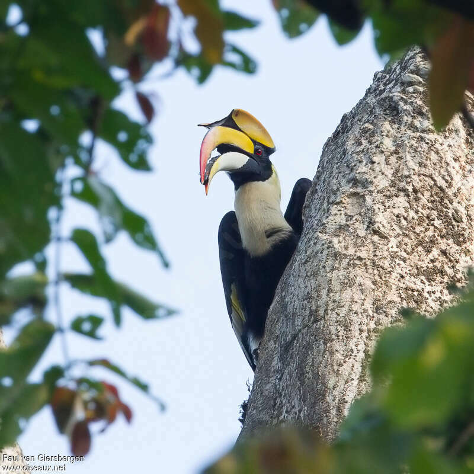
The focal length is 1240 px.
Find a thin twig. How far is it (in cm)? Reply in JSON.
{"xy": [58, 275], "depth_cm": 172.6}
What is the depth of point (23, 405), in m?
1.696
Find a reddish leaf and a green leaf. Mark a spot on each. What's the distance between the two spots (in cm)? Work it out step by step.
Reddish leaf: pixel (156, 33), depth ≈ 163.2 cm
Green leaf: pixel (124, 295), depth ≈ 175.0 cm
Gap in the image plane ≈ 35.4 cm
Depth gap = 175.0 - 163.2 = 11.8 cm
Distance = √(gap in the image plane² + depth gap²) = √(35.4² + 11.8²) = 37.3 cm
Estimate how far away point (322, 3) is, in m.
1.625
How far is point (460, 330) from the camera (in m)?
1.457
